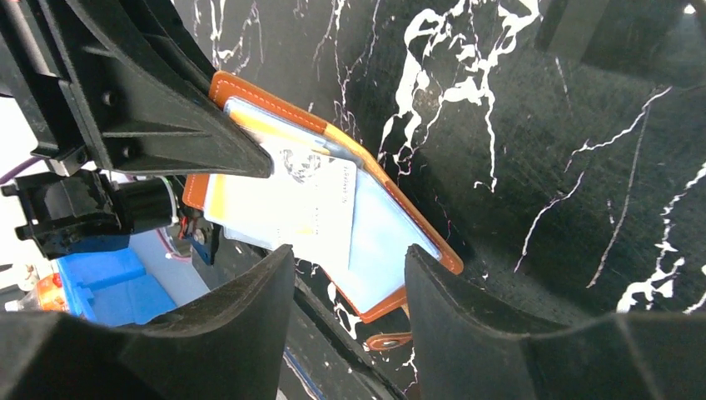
Which object has the greater depth, the spot at pixel [217, 193] or the spot at pixel [459, 263]?
[A] the spot at pixel [459, 263]
[B] the spot at pixel [217, 193]
B
For this image, determine the depth of the whitish credit card located at [312, 200].
[A] 34.1cm
[B] 19.6cm
B
what is distance of the spot at pixel [220, 243] to the camera
[A] 40.8cm
[B] 158.5cm
[C] 80.4cm
A
So is the spot at pixel [47, 108] further from the camera than 28cm, would you say?
[A] Yes
[B] No
B
Between the whitish credit card located at [312, 200] and the spot at pixel [217, 193], what's the distance?
[A] 6.1cm
[B] 3.7cm
[C] 9.8cm
A
